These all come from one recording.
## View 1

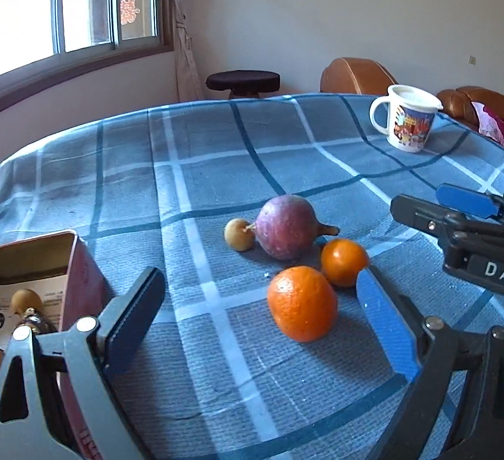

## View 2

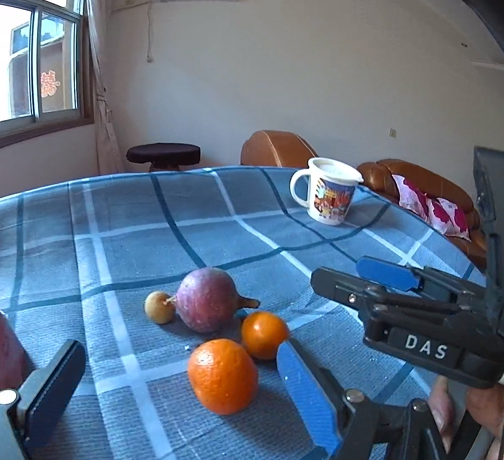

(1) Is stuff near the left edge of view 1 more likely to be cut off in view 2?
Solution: Yes
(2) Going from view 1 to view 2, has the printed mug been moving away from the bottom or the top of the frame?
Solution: The top
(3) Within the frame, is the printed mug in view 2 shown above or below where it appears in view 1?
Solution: Below
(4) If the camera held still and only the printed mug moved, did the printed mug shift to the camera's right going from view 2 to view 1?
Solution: Yes
